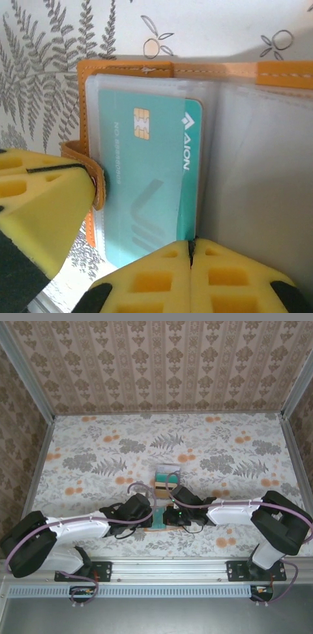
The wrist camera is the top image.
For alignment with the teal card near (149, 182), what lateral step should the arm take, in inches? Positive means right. -0.6
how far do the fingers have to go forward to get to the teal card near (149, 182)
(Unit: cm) 1.6
